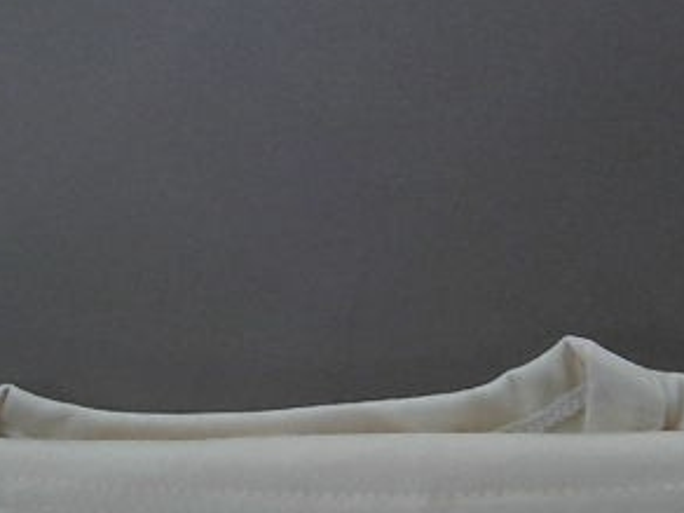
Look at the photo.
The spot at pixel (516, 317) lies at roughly 269 mm from the camera.
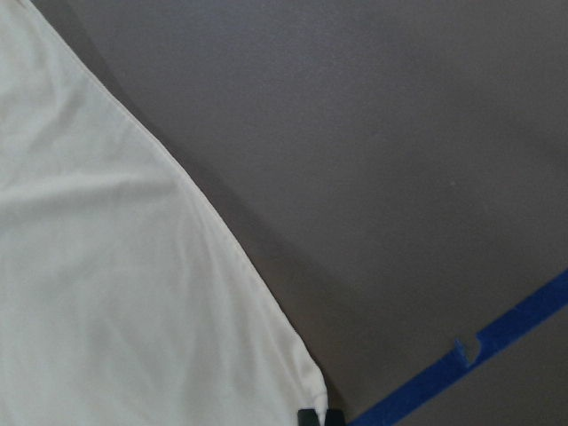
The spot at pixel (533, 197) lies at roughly 158 mm from the camera.
